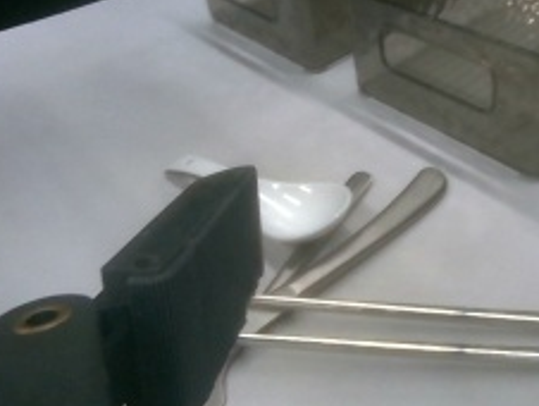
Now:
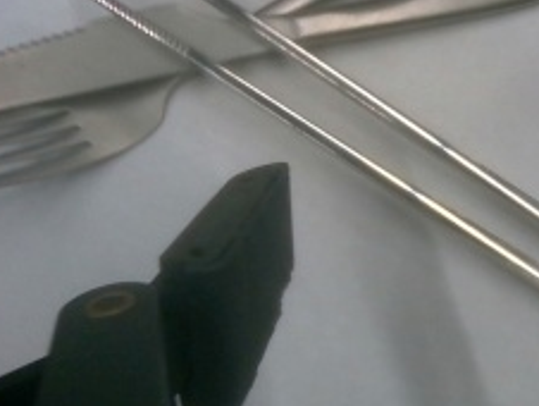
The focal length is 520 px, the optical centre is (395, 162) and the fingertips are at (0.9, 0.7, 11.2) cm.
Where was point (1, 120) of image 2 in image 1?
out of view
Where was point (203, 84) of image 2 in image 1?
[245, 359]
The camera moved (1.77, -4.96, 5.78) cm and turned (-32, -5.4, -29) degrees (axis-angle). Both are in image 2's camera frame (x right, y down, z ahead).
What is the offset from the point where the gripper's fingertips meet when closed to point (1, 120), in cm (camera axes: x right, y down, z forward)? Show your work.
Match in image 1: out of view, so can't triangulate
Depth by eye ≈ 14.6 cm
Right of the camera = (x - centre x) * depth / focal length = (1 - 395) * 14.6 / 520 = -11.1 cm
Down from the camera = (y - centre y) * depth / focal length = (120 - 162) * 14.6 / 520 = -1.2 cm
Offset = (right, down, depth) - fingertips = (-11.1, -1.2, 14.6) - (0.9, 0.7, 11.2) = (-12.0, -1.9, 3.4) cm
Would closing now pinch that exact spot? no
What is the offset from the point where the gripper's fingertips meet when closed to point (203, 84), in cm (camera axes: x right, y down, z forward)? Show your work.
Match in image 1: (245, 359)
Lens distortion: small
With the camera's turn undone = (245, 359) rotated by (32, 5.4, 29) degrees = (296, -13)
Shift in y = -13 - 84 = -97 px
Pixels from centre = -13 - 162 = -175 px
Depth = (focal length * move down - pixels from centre * move ahead) / shift = (520 * (-4.96) - (-175) * 5.78) / (-97) = (-2579.2 - (-1011.5)) / (-97) = -1567.7 / (-97) = 16.2 cm
Right of the camera = (x - centre x) * depth / focal length = (203 - 395) * 16.2 / 520 = -6.0 cm
Down from the camera = (y - centre y) * depth / focal length = (84 - 162) * 16.2 / 520 = -2.4 cm
Offset = (right, down, depth) - fingertips = (-6.0, -2.4, 16.2) - (0.9, 0.7, 11.2) = (-6.9, -3.1, 5.0) cm
Would closing now pinch that exact spot? no
